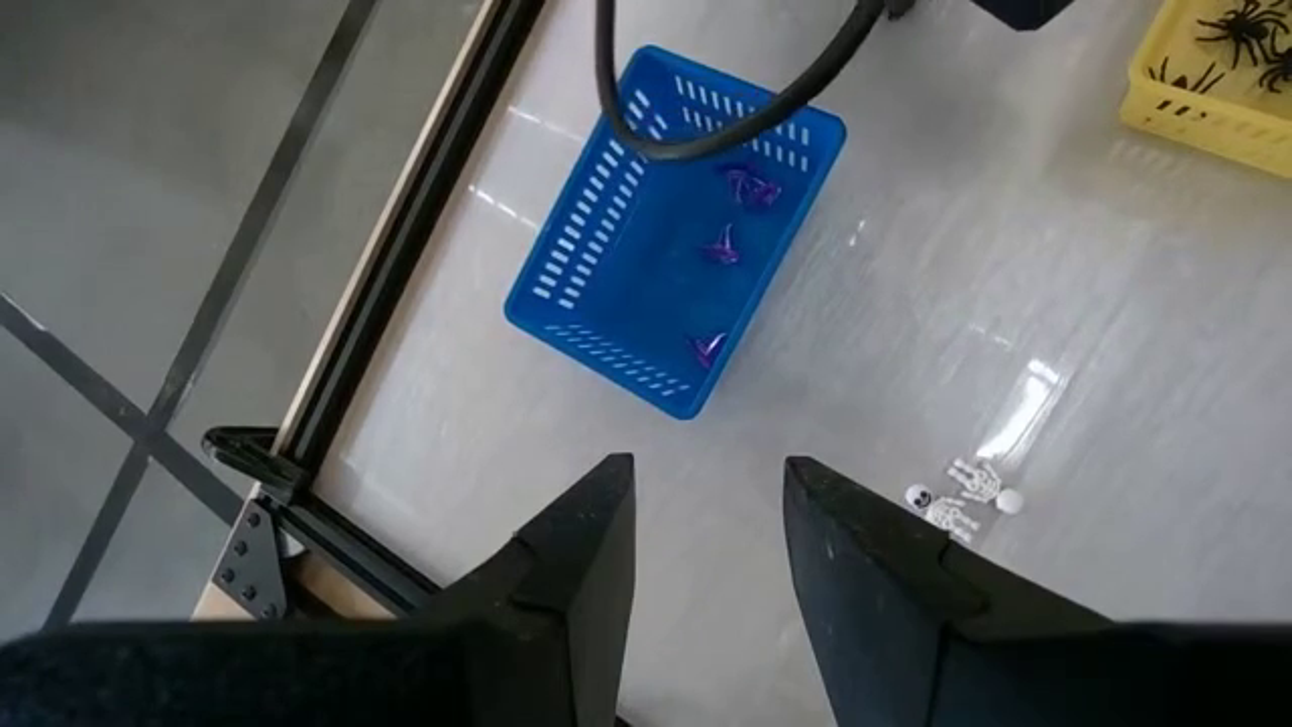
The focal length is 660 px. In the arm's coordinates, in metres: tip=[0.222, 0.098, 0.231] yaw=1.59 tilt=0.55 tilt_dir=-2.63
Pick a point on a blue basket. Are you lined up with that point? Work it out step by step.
Blue basket: pixel (626, 295)
Where the gripper would land: (804, 465)
Gap right in the picture ~ -0.093 m
Gap up in the picture ~ 0.094 m
Picture right, in the arm's axes = (cos(yaw), sin(yaw)) = (cos(1.59), sin(1.59)) = (-0.019, 1.000)
Picture up, in the arm's axes = (-sin(yaw), cos(yaw)) = (-1.000, -0.019)
Move = gap right * picture right + gap up * picture up = -0.093 * (-0.019, 1.000) + 0.094 * (-1.000, -0.019) = (-0.092, -0.095) m
New position = tip + move = (0.222, 0.098) + (-0.092, -0.095) = (0.130, 0.003) m
Distance to move = sqrt((-0.092)**2 + (-0.095)**2) = 0.132 m
Lined up (within 0.02 m)? 0.132 >= 0.02, so no
